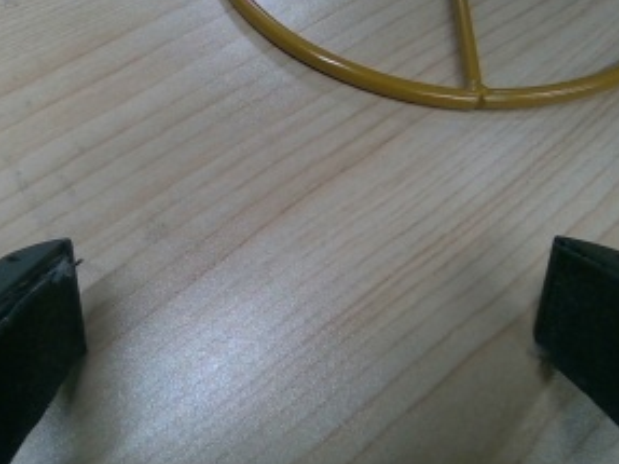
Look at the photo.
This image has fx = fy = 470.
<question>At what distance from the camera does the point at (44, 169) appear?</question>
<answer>Maybe 5.4 inches.</answer>
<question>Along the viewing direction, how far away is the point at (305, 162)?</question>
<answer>The point at (305, 162) sits about 5.9 inches away.</answer>
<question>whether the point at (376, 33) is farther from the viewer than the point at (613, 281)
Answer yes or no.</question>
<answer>Yes.</answer>
